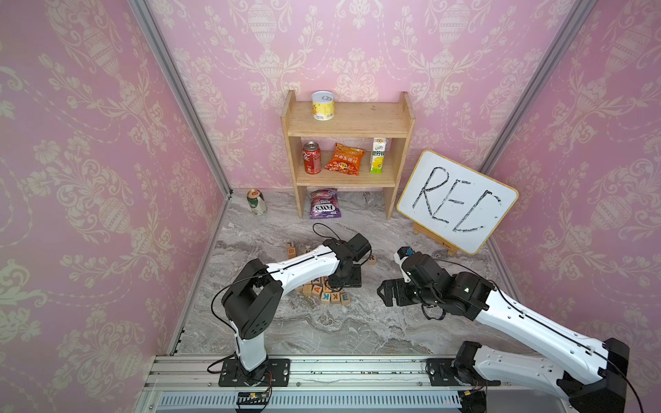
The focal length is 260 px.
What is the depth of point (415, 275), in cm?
56.4
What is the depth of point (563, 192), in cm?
78.0
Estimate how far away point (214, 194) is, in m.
1.162
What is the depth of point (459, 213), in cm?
92.6
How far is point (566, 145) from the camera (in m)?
0.775
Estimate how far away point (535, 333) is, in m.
0.438
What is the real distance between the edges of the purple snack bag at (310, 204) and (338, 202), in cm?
12.3
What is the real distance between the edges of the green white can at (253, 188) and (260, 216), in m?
0.121
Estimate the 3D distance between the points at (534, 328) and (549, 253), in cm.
52.3
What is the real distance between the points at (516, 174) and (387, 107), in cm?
56.5
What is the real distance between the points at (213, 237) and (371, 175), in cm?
73.6
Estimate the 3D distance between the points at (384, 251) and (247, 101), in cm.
76.3
